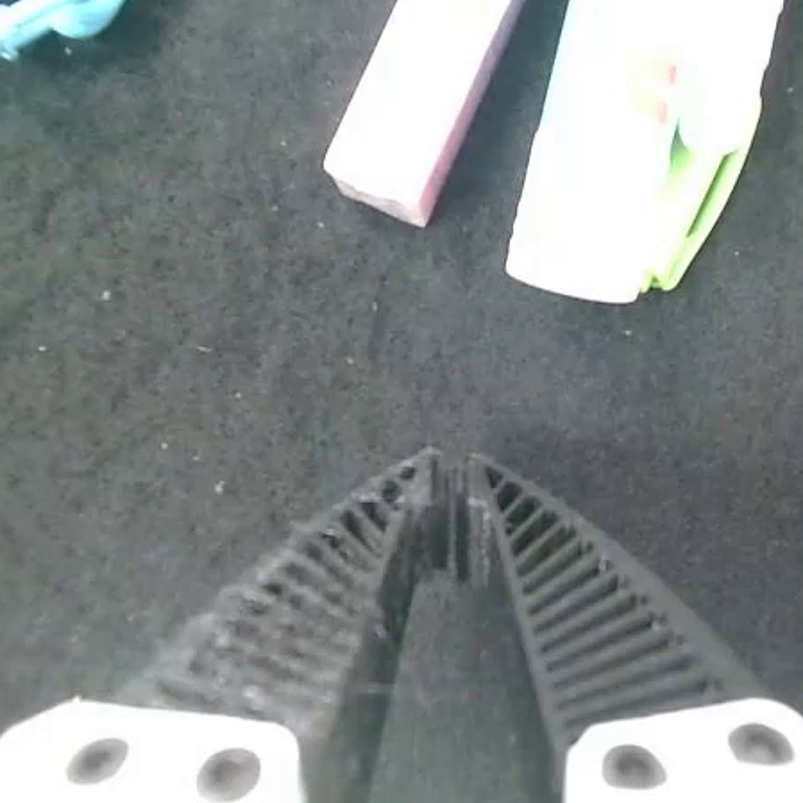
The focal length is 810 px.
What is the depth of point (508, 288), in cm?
14.8
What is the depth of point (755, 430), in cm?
14.4
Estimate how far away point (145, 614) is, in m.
0.144
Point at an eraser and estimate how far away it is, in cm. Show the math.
Position in the image: (431, 90)
Edges: (378, 41), (485, 88)
Size in pixels = √((485 − 378)² + (88 − 41)²) = 117 px
Actual size ≈ 2.0 cm
Depth = focal length × actual size ÷ size in pixels = 810 × 2.0 ÷ 117 = 13.8 cm
